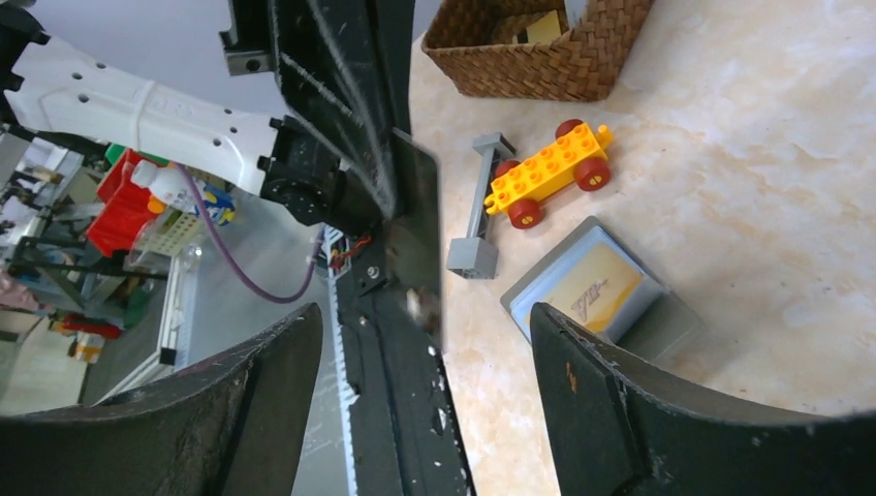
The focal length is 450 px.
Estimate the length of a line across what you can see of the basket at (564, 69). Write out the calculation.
True size ~ 19.7 cm
Edge pixels: (423, 50), (629, 50)
Apparent size = 629 - 423 = 206 px
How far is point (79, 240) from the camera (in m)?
2.583
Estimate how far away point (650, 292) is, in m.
0.291
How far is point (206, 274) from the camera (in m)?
0.790
